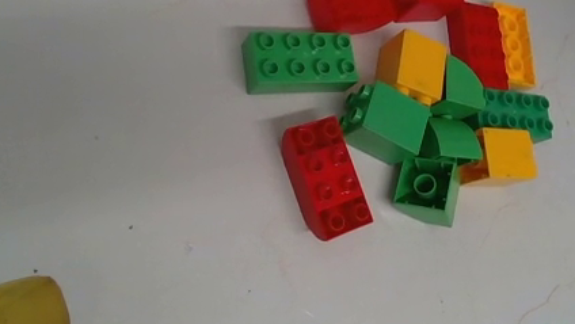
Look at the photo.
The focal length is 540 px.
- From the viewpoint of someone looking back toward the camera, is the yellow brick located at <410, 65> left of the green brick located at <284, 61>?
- yes
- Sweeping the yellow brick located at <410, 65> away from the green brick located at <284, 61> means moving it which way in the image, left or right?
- right
